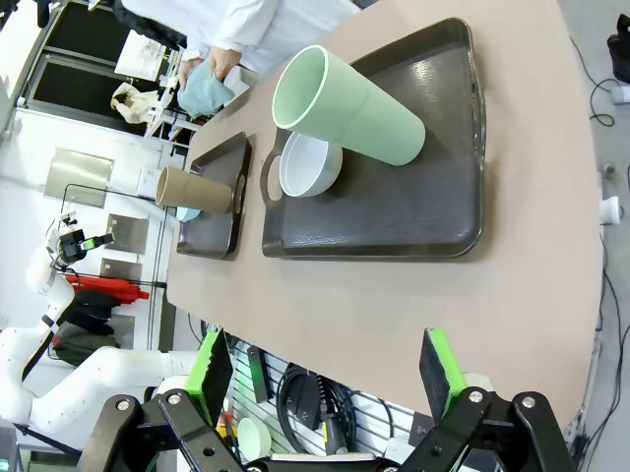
Q: How far are the surface at [165, 214] and the surface at [142, 420] from each other?
A: Somewhere around 448.2 centimeters.
Q: The surface at [555, 340] is how far from the camera?
A: Somewhere near 24.7 centimeters.
Q: Does the surface at [255, 386] appear deeper in the image than the surface at [459, 121]?
A: yes
Q: Which is closer: the surface at [142, 420], the surface at [165, 214]?
A: That would be the surface at [142, 420].
Q: Can you tell how far the surface at [573, 365] is from the camera?
A: The camera is 23.0 centimeters from the surface at [573, 365].
